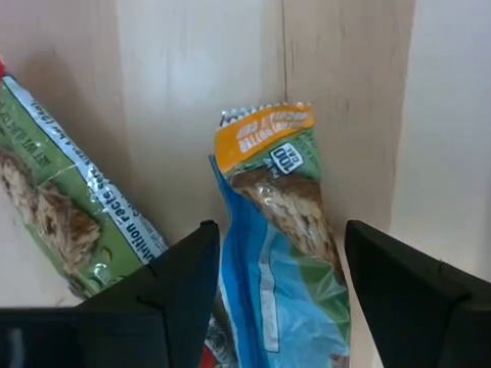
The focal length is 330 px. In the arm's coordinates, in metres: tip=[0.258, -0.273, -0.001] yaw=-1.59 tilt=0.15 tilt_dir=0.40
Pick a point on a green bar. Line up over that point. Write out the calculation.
Green bar: at (49, 209)
Going straight down, the gripper lands at: (290, 238)
Offset right in the image ≈ -0.072 m
Offset up in the image ≈ 0.013 m
Image right, in the arm's axes = (cos(yaw), sin(yaw)) = (cos(-1.59), sin(-1.59)) = (-0.019, -1.000)
Image up, in the arm's axes = (-sin(yaw), cos(yaw)) = (1.000, -0.019)
Move = offset right × image right + offset up × image up = -0.072 × (-0.019, -1.000) + 0.013 × (1.000, -0.019) = (0.014, 0.072) m
Goal = tip + move = (0.258, -0.273) + (0.014, 0.072) = (0.272, -0.201) m
Length of the move = √(0.014² + 0.072²) = 0.073 m
Lined up before the move (within 0.02 m)? 0.073 ≥ 0.02, so no
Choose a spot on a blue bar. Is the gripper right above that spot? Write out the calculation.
Blue bar: at (280, 235)
Going straight down, the gripper lands at: (290, 238)
Offset right in the image ≈ -0.003 m
Offset up in the image ≈ 0.008 m
Image right, in the arm's axes = (cos(yaw), sin(yaw)) = (cos(-1.59), sin(-1.59)) = (-0.019, -1.000)
Image up, in the arm's axes = (-sin(yaw), cos(yaw)) = (1.000, -0.019)
Move = offset right × image right + offset up × image up = -0.003 × (-0.019, -1.000) + 0.008 × (1.000, -0.019) = (0.008, 0.003) m
Goal = tip + move = (0.258, -0.273) + (0.008, 0.003) = (0.266, -0.270) m
Length of the move = √(0.008² + 0.003²) = 0.009 m
Lined up (within 0.02 m)? 0.009 < 0.02, so yes
